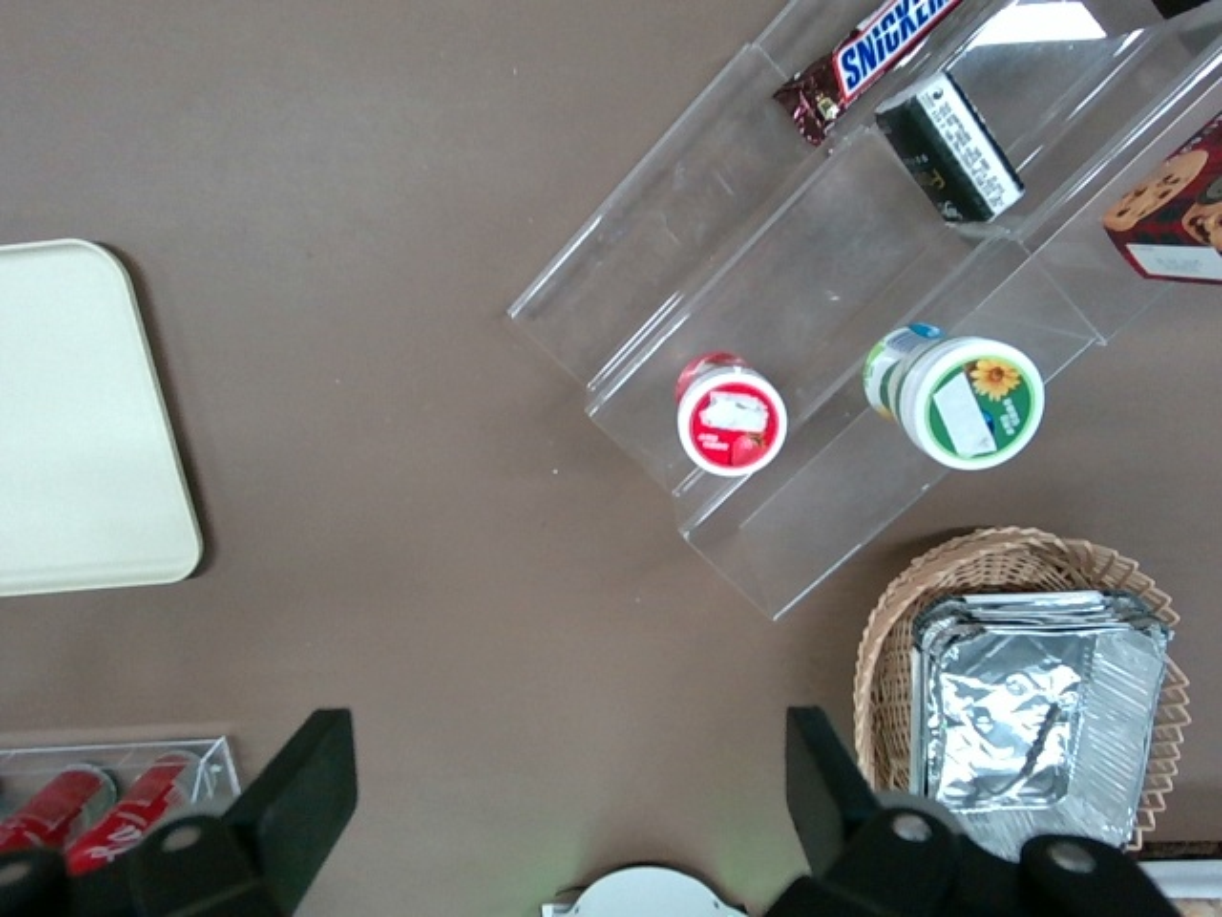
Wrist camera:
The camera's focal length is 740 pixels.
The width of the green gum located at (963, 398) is 5.1 centimetres.
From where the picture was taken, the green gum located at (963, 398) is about 29.9 centimetres away.
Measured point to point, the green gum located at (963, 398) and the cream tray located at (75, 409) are 61.2 centimetres apart.
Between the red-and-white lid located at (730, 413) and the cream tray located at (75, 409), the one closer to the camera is the red-and-white lid.
